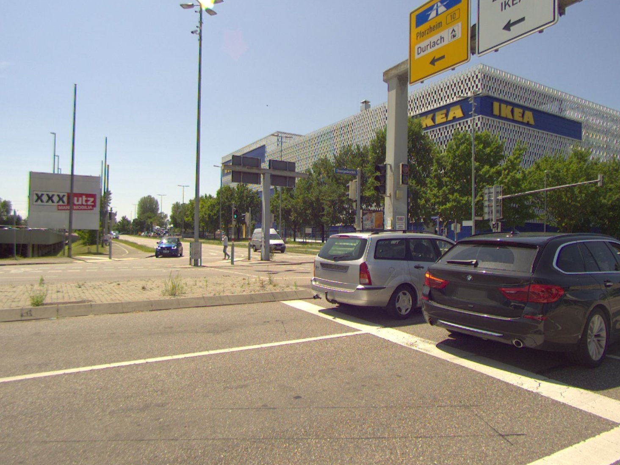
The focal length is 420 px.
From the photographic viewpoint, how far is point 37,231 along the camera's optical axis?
38.5 metres

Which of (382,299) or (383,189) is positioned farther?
(383,189)

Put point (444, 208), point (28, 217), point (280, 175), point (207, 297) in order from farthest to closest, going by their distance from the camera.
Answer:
point (444, 208)
point (28, 217)
point (280, 175)
point (207, 297)

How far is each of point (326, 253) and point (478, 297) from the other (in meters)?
2.93

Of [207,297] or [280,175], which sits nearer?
[207,297]

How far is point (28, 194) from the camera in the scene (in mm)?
31292

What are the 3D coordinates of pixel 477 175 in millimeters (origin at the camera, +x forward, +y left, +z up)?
(50811, -20073, 6568)

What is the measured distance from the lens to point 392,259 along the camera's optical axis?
7193mm

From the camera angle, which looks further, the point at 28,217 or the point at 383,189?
the point at 28,217

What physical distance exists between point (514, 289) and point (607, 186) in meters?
59.0

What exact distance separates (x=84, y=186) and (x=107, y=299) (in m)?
30.1

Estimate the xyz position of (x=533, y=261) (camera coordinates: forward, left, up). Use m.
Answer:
(4.38, -2.30, -0.28)

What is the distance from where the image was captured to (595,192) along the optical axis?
5061 centimetres

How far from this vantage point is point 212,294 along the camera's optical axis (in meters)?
8.24

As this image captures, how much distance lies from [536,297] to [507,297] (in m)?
0.27

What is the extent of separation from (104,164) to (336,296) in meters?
52.2

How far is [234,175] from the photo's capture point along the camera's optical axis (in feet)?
90.5

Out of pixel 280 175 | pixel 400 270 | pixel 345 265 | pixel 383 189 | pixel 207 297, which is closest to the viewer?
pixel 345 265

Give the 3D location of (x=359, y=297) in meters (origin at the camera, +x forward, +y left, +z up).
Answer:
(6.72, -0.79, -1.00)

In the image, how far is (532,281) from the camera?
14.4 ft

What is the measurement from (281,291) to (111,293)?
341 centimetres

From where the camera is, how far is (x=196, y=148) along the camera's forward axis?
2300 centimetres

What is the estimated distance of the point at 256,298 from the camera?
8.62 metres
